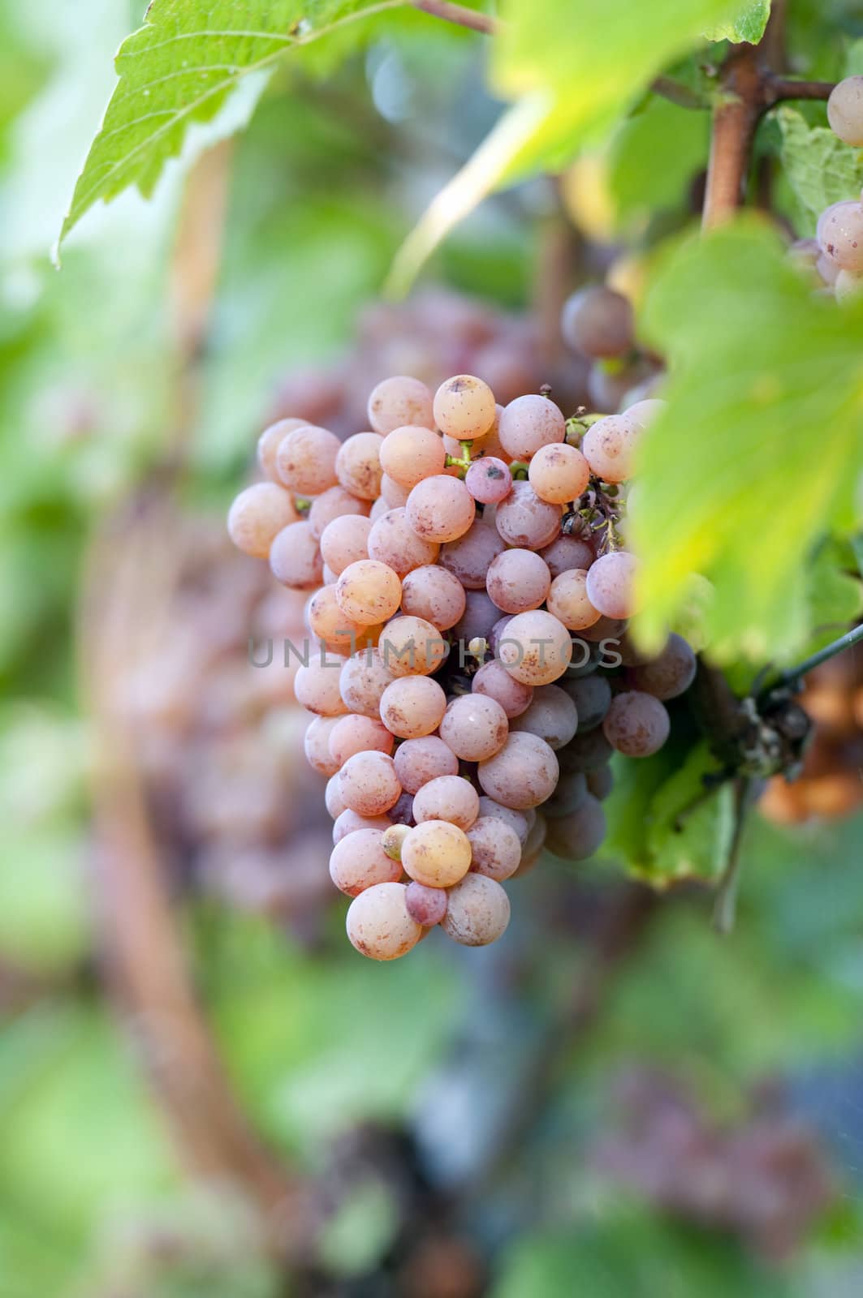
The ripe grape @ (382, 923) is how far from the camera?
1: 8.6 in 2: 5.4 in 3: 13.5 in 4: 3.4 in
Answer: 3
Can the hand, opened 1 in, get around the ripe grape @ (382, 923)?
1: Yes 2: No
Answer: 1
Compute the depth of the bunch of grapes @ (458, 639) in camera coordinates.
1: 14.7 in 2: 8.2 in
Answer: 1
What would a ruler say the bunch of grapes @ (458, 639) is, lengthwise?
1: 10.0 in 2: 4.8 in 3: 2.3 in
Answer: 2
